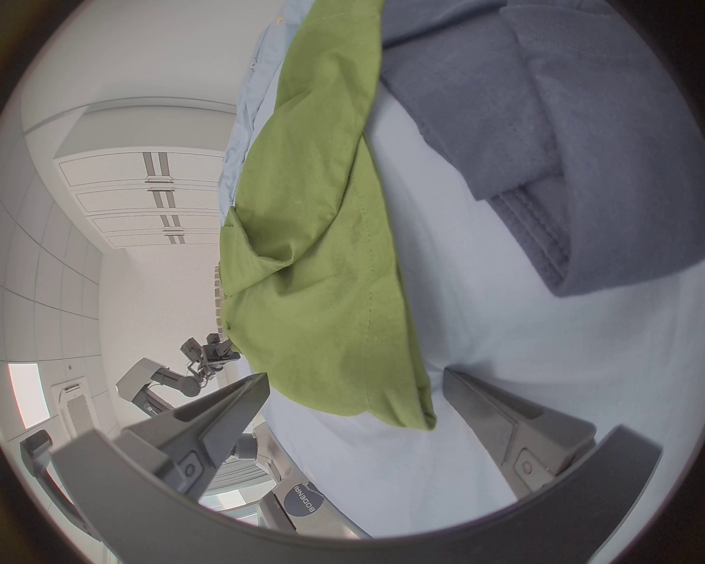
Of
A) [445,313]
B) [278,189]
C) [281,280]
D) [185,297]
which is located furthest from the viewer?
[185,297]

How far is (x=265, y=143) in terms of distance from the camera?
0.438ft

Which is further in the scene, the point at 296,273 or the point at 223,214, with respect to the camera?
the point at 223,214

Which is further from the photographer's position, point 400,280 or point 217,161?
point 217,161

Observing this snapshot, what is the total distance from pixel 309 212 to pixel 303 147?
0.154 ft

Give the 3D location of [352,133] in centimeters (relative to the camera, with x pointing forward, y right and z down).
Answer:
(9.1, 0.1, -8.4)

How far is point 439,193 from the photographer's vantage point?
67 millimetres

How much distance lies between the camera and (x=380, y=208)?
8.7cm

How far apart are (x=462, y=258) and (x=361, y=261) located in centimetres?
5.0

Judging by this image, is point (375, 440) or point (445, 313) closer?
point (445, 313)

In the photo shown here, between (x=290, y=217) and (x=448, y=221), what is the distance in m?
0.115

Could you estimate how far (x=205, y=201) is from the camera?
138.8cm

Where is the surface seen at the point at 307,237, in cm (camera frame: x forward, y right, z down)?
(12.9, -3.0, -3.2)

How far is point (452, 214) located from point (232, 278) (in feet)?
0.822

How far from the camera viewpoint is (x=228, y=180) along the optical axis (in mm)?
723

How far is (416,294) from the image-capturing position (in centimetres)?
8.0

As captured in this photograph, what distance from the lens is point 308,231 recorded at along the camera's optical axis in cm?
12.7

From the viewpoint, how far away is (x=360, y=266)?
0.328 feet

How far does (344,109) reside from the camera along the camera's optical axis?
0.287 ft

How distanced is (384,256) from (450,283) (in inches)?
1.27

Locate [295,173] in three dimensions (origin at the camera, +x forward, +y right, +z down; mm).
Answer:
(125, -40, -80)

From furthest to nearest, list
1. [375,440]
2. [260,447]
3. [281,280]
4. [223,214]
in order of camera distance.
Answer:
[223,214]
[260,447]
[281,280]
[375,440]

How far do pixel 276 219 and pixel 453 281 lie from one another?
0.471 ft
